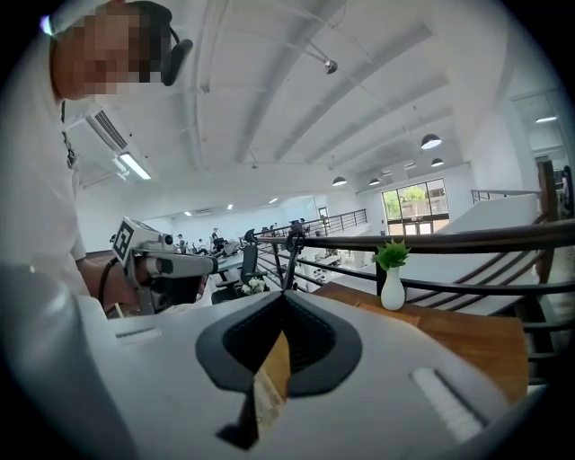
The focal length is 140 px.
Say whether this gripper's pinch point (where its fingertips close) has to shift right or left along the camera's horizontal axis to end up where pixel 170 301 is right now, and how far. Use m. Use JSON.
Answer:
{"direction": "left", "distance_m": 0.191}

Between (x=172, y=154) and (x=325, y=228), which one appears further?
(x=325, y=228)

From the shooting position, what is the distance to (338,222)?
6.210 meters

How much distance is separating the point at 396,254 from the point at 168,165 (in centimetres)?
502.1

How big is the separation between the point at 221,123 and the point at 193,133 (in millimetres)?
680

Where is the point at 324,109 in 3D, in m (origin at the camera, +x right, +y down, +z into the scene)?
(0.991, -2.862, 2.618)

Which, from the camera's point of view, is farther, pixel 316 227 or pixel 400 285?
pixel 316 227

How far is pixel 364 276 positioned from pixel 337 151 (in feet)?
17.309

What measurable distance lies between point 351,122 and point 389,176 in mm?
3287

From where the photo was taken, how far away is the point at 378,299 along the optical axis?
537mm

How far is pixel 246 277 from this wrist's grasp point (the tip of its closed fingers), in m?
1.453

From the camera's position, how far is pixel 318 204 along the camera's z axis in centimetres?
617.7

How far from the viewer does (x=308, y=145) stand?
4297 mm

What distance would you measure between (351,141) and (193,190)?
5.576m

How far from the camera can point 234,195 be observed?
4392 millimetres

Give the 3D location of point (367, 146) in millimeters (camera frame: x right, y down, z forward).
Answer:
(3193, -3051, 4257)

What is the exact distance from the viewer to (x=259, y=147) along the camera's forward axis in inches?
155.53

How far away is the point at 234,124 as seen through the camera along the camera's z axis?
2700 mm

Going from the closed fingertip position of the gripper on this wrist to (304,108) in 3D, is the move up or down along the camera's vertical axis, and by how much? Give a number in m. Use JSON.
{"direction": "up", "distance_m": 2.908}

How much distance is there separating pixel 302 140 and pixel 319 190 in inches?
89.41

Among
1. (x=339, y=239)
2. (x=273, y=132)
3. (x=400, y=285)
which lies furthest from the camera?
(x=273, y=132)

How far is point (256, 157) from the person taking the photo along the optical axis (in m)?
4.267

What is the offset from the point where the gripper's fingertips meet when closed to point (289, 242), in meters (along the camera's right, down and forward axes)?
(0.049, 0.058, 0.882)

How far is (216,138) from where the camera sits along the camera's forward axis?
298.4 centimetres

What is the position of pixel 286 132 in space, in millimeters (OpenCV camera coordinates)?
(65, -2766, 3515)

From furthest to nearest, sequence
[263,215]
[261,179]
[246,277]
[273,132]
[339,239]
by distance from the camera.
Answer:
[263,215], [261,179], [273,132], [246,277], [339,239]

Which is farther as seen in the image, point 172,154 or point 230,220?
point 230,220
